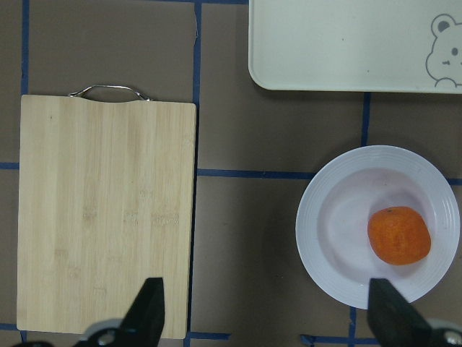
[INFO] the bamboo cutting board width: 24.6 centimeters
